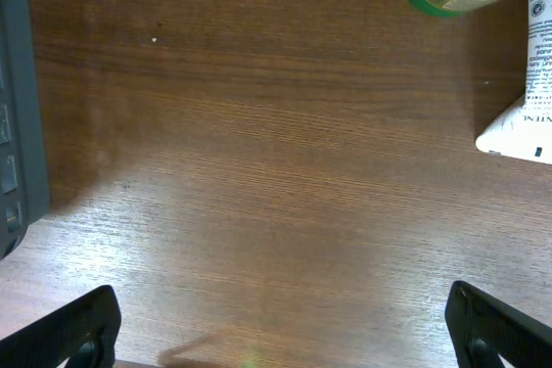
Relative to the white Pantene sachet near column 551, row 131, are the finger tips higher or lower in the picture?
lower
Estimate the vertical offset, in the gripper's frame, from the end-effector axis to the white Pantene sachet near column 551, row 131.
up 0.013 m
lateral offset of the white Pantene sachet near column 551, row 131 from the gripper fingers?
right 0.163 m
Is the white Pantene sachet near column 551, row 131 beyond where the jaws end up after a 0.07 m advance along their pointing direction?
yes
